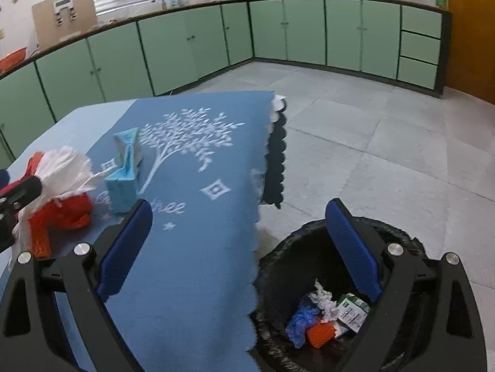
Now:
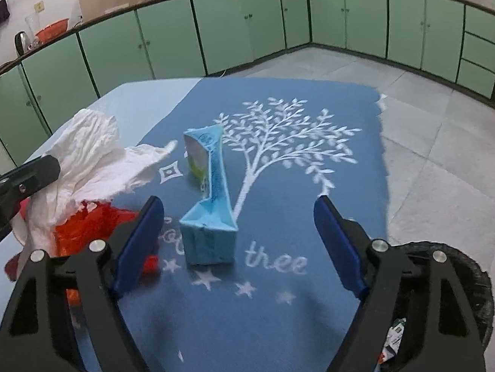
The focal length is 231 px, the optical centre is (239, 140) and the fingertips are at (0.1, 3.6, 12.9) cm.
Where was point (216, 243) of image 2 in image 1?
[124, 190]
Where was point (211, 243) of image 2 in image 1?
[122, 191]
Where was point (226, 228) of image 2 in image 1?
[129, 178]
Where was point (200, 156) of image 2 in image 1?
[123, 149]
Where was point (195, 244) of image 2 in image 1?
[113, 193]
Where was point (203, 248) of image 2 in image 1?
[118, 196]
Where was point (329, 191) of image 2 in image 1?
[207, 164]
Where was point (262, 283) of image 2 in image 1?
[156, 219]
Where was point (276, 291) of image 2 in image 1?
[164, 223]
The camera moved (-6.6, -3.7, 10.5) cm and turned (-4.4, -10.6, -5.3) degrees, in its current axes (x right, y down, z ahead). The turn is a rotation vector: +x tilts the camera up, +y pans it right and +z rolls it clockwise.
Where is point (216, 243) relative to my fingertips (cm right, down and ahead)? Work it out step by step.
In image 1: (124, 190)
Lens distortion: large, but it mostly cancels out here
Without the rotation = (124, 190) rotated by (4.4, 10.6, 5.3) degrees = (171, 161)
Parallax in y = 161 - 243 = -82 px
Pixels from centre = 161 - 140 = 21 px
Depth = (focal length * move down - pixels from centre * move ahead) / parallax = (231 * (-3.7) - 21 * 10.5) / (-82) = (-854.7 - 220.5) / (-82) = -1075.2 / (-82) = 13.1 cm
Right of the camera: about -1.4 cm
Down from the camera: about 6.4 cm
From the fingertips = (right, down, depth) - fingertips = (-1.4, 6.4, 13.1) - (0.1, 3.6, 12.9) = (-1.5, 2.8, 0.2) cm
Would the fingertips close on that exact spot? no
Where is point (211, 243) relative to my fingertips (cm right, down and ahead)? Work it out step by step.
In image 1: (122, 191)
Lens distortion: large, but it mostly cancels out here
Without the rotation = (122, 191) rotated by (4.4, 10.6, 5.3) degrees = (170, 162)
Parallax in y = 162 - 243 = -81 px
Pixels from centre = 162 - 140 = 22 px
Depth = (focal length * move down - pixels from centre * move ahead) / parallax = (231 * (-3.7) - 22 * 10.5) / (-81) = (-854.7 - 231) / (-81) = -1085.7 / (-81) = 13.4 cm
Right of the camera: about -1.8 cm
Down from the camera: about 6.5 cm
From the fingertips = (right, down, depth) - fingertips = (-1.8, 6.5, 13.4) - (0.1, 3.6, 12.9) = (-1.9, 2.9, 0.5) cm
Would the fingertips close on that exact spot? no
